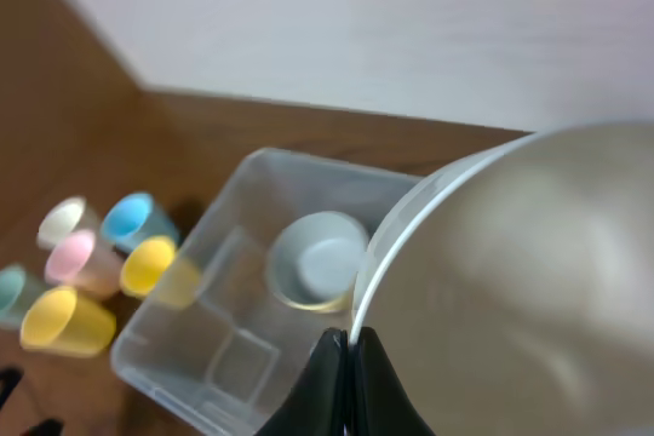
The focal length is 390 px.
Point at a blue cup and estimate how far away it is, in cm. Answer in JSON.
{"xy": [137, 222], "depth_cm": 59.0}
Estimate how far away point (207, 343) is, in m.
0.453
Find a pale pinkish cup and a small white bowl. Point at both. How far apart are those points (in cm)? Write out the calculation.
Pale pinkish cup: at (84, 265), depth ≈ 53.2 cm
Small white bowl: at (317, 250), depth ≈ 49.9 cm
Offset in the image plane ≈ 32.3 cm
Depth offset = 53.2 - 49.9 = 3.3 cm
Total distance = sqrt(offset in the image plane^2 + depth offset^2) = sqrt(32.3^2 + 3.3^2) = 32.5 cm
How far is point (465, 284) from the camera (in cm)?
13.3
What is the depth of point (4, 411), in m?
0.546
